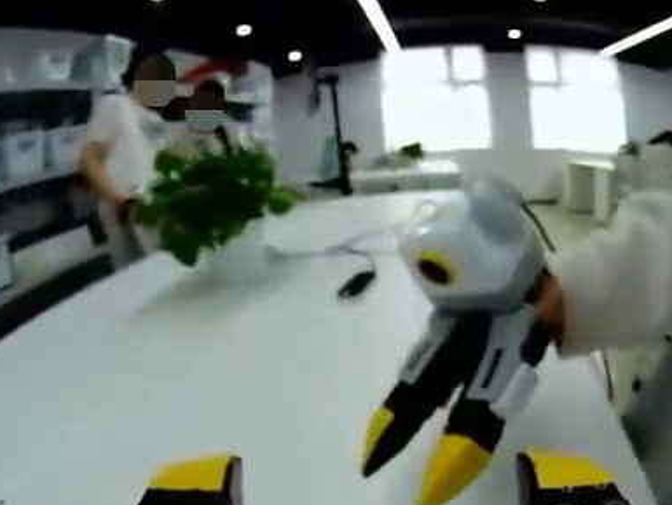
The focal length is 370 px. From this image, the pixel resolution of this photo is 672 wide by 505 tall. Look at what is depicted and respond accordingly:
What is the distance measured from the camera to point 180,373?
1.451 ft

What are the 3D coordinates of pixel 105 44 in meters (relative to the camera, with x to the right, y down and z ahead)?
(-1.673, -1.506, 1.966)

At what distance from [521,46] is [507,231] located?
5267 mm

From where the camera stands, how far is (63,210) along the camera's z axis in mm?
2032

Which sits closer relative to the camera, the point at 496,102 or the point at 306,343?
the point at 306,343

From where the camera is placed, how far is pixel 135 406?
1.233 ft

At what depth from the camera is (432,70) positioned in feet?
14.531

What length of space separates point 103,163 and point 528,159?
468.7 cm

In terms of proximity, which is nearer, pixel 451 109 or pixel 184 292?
pixel 184 292

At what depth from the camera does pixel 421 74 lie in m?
4.481

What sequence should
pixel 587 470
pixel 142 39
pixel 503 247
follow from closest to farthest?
pixel 587 470
pixel 503 247
pixel 142 39

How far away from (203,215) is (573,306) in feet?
2.115

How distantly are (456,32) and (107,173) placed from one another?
4621 millimetres

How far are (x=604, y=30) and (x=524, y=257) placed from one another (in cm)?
508.3

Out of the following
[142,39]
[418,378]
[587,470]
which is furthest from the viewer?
[142,39]

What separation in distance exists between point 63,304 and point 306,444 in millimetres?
904

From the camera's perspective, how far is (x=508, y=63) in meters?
4.107

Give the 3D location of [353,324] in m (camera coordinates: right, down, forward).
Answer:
(0.024, 0.101, 0.517)

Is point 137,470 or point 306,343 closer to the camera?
point 137,470

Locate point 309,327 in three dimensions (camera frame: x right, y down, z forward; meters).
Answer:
(-0.039, 0.108, 0.528)

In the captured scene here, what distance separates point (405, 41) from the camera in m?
4.427

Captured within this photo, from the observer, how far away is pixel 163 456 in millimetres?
291

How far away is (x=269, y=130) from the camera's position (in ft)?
14.580
